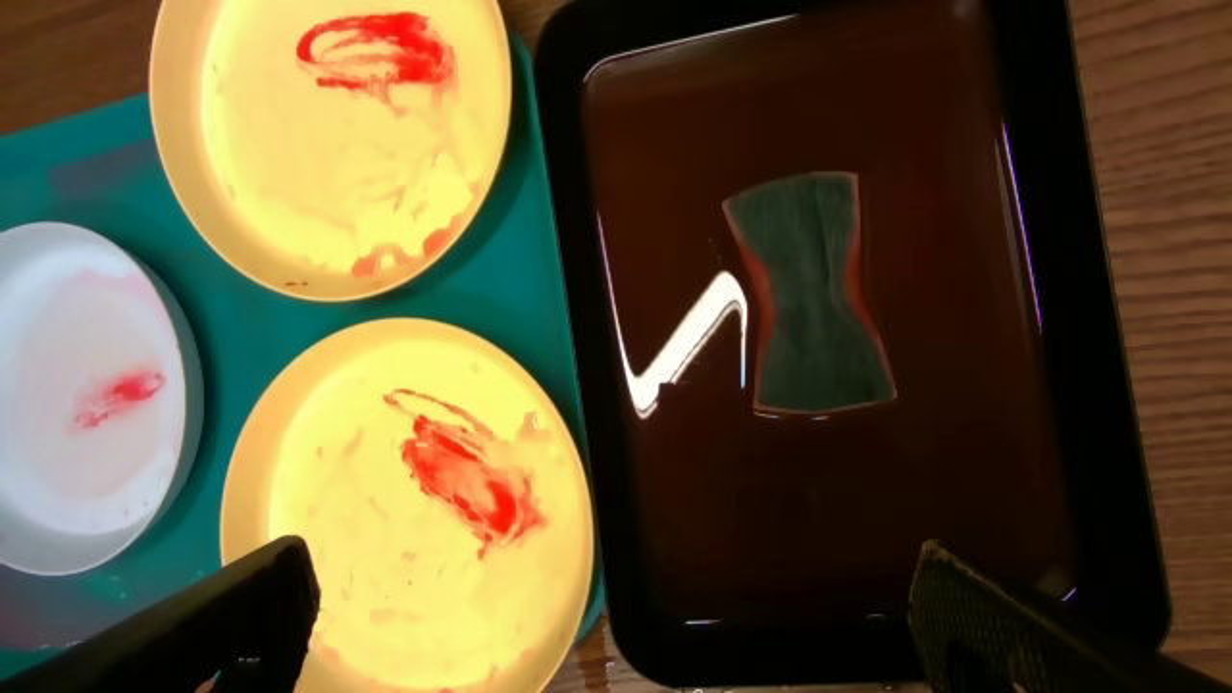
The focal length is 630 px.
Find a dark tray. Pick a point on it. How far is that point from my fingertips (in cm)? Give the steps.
Where the fingertips would meet: at (609, 573), depth ≈ 9.5 cm
Dark tray: at (655, 520), depth ≈ 27.4 cm
Forward = object depth - fingertip depth = 27.4 - 9.5 = 17.9 cm
Right of the fingertips ≈ 2.0 cm
Down from the fingertips ≈ 4.3 cm
Total distance = √(forward² + right² + down²) = √(17.9² + 2.0² + 4.3²) = 18.5 cm
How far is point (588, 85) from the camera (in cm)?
28.0
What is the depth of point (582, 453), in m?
0.27
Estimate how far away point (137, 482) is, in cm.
33.8
